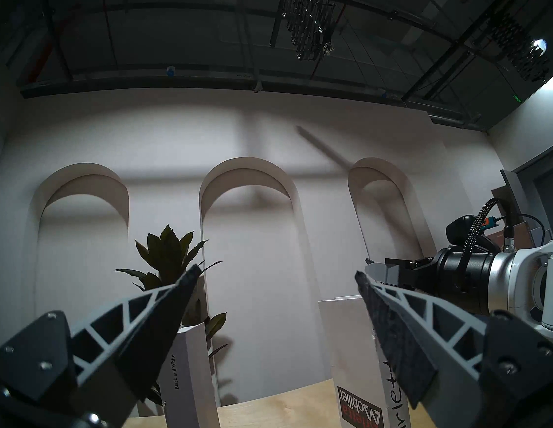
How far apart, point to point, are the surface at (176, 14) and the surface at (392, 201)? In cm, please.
374.7

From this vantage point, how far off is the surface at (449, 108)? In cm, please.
327.3

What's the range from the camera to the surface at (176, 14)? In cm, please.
286.2

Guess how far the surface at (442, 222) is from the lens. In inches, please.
88.5

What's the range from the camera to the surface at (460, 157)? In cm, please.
310.9

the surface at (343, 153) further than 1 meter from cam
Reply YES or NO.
YES

